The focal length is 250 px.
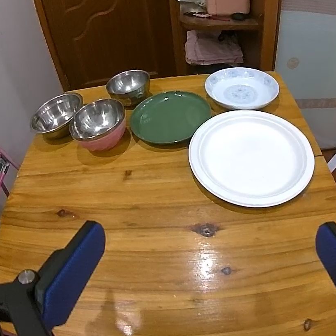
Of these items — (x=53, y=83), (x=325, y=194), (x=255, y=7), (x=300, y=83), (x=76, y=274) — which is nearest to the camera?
(x=76, y=274)

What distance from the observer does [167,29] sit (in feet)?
4.52

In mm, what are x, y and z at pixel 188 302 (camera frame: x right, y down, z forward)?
(22, 183, 307)

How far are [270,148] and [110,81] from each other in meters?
0.42

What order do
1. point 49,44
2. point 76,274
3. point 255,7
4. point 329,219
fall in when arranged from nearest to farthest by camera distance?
point 76,274, point 329,219, point 255,7, point 49,44

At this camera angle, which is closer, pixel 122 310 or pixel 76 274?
pixel 76 274

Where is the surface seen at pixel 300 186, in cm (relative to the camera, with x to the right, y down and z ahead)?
(21.5, 3.3, 37.0)

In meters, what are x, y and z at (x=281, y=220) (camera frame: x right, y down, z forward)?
(0.173, 0.085, 0.356)

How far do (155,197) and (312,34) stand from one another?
2.805 feet

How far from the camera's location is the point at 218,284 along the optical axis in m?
0.32

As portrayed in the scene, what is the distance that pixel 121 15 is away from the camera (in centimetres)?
130.9

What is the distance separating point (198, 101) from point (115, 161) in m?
0.23

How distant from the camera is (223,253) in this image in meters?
0.34

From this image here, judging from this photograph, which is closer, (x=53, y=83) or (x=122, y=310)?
(x=122, y=310)

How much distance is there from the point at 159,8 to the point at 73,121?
44.91 inches

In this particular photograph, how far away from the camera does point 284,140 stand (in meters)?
0.45

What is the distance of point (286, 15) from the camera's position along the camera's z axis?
705 mm

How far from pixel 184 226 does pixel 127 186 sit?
0.433 ft

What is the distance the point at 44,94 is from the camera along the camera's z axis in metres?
1.47

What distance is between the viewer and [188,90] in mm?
618

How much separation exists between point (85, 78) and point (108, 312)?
1657 mm

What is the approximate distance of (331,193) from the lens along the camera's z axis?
14.34 inches

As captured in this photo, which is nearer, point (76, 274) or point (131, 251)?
point (76, 274)
